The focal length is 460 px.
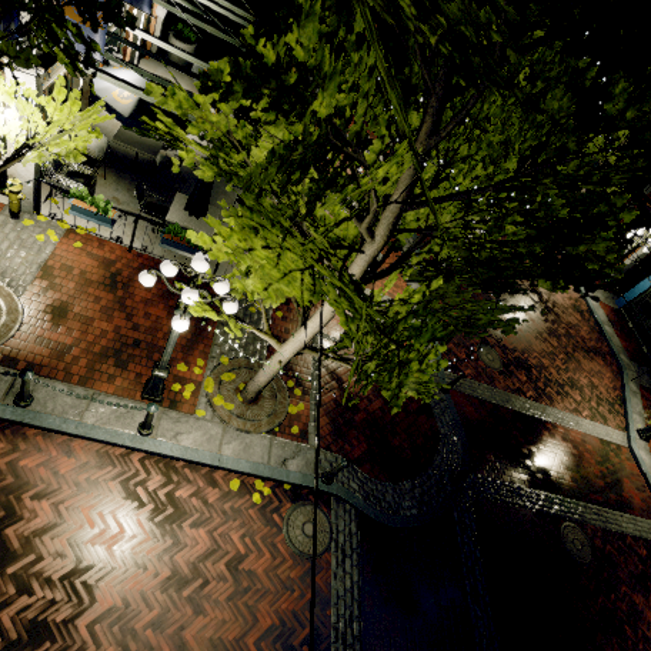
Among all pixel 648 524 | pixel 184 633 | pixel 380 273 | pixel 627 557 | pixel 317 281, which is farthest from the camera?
pixel 648 524

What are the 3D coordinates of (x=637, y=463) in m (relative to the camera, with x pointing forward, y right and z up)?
(15.05, 10.23, -4.53)

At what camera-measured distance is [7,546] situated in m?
6.50

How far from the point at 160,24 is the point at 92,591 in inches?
686

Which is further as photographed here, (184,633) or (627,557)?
(627,557)

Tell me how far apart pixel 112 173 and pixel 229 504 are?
29.9ft

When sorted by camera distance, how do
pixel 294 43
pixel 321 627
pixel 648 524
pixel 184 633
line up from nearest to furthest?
pixel 294 43
pixel 184 633
pixel 321 627
pixel 648 524

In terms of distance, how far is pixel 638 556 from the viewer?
12421 mm

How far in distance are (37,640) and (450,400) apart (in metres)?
10.1

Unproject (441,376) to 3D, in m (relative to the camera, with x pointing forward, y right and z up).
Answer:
(13.09, 3.33, -1.46)

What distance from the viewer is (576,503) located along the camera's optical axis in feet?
41.2

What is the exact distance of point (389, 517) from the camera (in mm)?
9571

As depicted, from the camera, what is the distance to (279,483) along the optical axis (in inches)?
354

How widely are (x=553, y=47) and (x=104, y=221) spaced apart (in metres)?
8.75

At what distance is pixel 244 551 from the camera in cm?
791

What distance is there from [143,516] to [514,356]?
42.0 ft

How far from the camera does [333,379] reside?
11.2 m

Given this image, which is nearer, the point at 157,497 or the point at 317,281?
the point at 317,281

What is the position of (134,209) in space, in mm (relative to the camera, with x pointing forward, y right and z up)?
(11655, -4873, 2967)

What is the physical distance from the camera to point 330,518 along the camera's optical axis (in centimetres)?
901

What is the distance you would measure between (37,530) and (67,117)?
611 cm

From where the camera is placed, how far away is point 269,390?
10057 mm

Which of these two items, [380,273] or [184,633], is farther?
[184,633]
